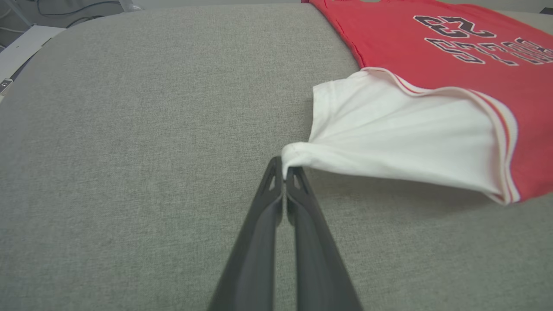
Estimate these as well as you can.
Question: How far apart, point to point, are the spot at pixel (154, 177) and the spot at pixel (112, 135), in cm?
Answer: Somewhere around 5.9 centimetres.

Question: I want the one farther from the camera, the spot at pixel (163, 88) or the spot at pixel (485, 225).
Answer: My answer is the spot at pixel (163, 88).

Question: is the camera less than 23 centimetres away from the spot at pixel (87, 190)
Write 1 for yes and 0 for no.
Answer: 1

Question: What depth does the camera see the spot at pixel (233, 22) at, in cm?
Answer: 26.3 centimetres from the camera.

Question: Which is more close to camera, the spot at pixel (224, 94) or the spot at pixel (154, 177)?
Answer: The spot at pixel (154, 177) is the nearer one.

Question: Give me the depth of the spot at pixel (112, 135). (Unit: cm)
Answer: It's about 17.6 centimetres away.

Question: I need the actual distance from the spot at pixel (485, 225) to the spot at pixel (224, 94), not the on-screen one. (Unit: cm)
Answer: I'd say 24.1 centimetres.

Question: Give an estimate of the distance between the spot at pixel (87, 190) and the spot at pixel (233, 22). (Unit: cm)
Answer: About 23.7 centimetres.

